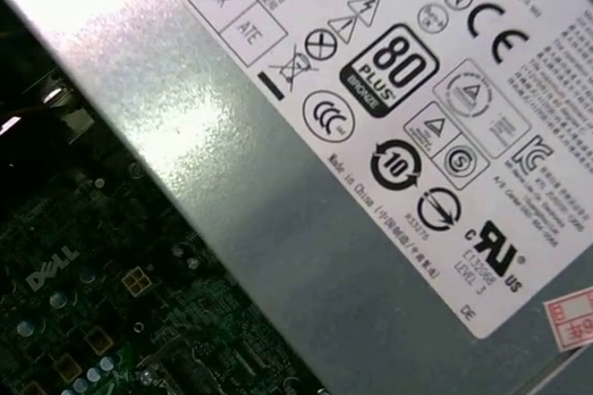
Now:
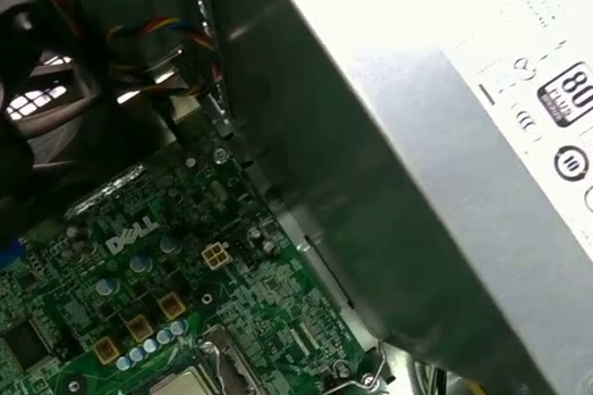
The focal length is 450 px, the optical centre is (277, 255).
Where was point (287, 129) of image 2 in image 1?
hidden
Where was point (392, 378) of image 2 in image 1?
hidden
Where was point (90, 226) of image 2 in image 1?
[7, 263]
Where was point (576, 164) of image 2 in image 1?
[403, 164]
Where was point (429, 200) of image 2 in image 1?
[206, 239]
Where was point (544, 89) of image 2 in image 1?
[350, 67]
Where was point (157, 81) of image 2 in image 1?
[43, 100]
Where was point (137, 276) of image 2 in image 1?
[62, 311]
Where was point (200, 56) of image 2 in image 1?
hidden
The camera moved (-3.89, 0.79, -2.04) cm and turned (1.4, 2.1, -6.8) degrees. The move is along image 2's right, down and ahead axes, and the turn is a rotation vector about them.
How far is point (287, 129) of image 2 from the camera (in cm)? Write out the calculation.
In image 1: hidden, so can't triangulate
Depth by eye ≈ 14.0 cm
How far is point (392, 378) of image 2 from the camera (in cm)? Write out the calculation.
In image 1: hidden, so can't triangulate
Depth by eye ≈ 22.8 cm
